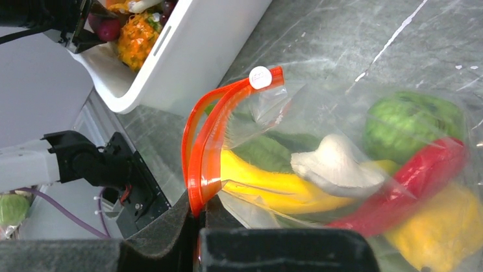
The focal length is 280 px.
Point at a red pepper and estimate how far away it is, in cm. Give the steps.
Pixel: (435, 164)
Endpoints: (391, 179), (416, 210)
Size in the image = sqrt((416 - 391)**2 + (210 - 179)**2) = 40 px
Real size ~ 3.3 cm
Distance from the camera = focal length * real size / size in the image = 280 * 3.3 / 40 = 23.1 cm
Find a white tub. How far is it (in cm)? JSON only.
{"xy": [210, 25], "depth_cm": 34.6}
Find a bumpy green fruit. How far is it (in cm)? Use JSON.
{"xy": [411, 118], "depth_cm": 26.3}
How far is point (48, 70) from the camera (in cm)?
63.8
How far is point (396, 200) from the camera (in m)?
0.233
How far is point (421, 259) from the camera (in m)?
0.238
